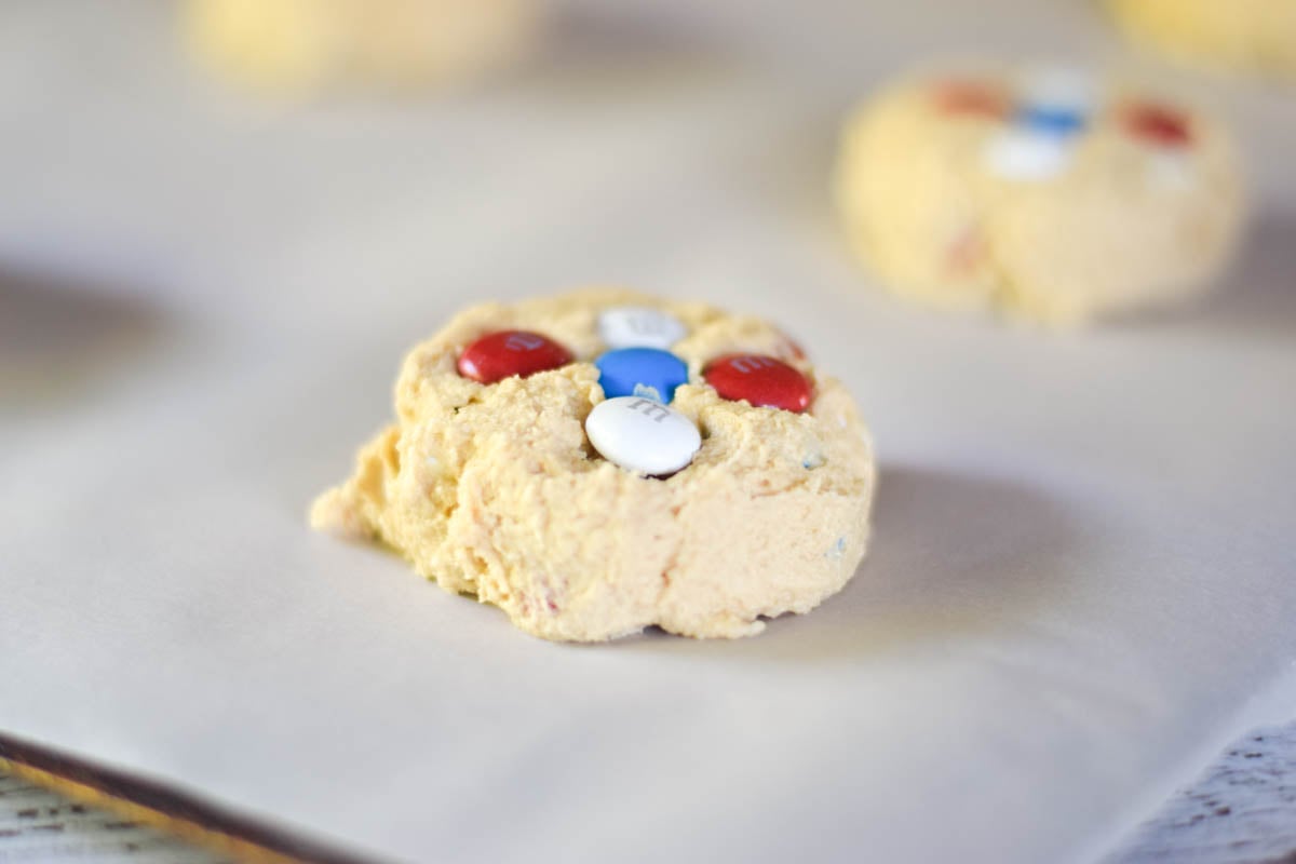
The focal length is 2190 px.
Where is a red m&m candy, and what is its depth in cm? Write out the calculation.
Position in the image: (511, 355)
Opposite edges: (459, 362), (569, 351)
Apparent size = sqrt((569 - 459)**2 + (362 - 351)**2) = 111 px
Real size ~ 1.3 cm
Depth = focal length * real size / apparent size = 2190 * 1.3 / 111 = 25.6 cm
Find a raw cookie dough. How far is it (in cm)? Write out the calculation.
Position in the image: (595, 511)
Opposite edges: (362, 456), (871, 491)
Apparent size = sqrt((871 - 362)**2 + (491 - 456)**2) = 510 px
Real size ~ 5.9 cm
Depth = focal length * real size / apparent size = 2190 * 5.9 / 510 = 25.3 cm
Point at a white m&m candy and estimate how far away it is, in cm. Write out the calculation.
Position in the image: (643, 435)
Opposite edges: (584, 420), (698, 448)
Apparent size = sqrt((698 - 584)**2 + (448 - 420)**2) = 117 px
Real size ~ 1.3 cm
Depth = focal length * real size / apparent size = 2190 * 1.3 / 117 = 24.3 cm
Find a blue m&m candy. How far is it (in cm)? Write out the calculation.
Position in the image: (640, 374)
Opposite edges: (598, 372), (687, 375)
Apparent size = sqrt((687 - 598)**2 + (375 - 372)**2) = 89 px
Real size ~ 1.1 cm
Depth = focal length * real size / apparent size = 2190 * 1.1 / 89 = 27.1 cm
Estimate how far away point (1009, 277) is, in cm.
32.8
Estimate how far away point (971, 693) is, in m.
0.243
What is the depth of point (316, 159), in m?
0.380
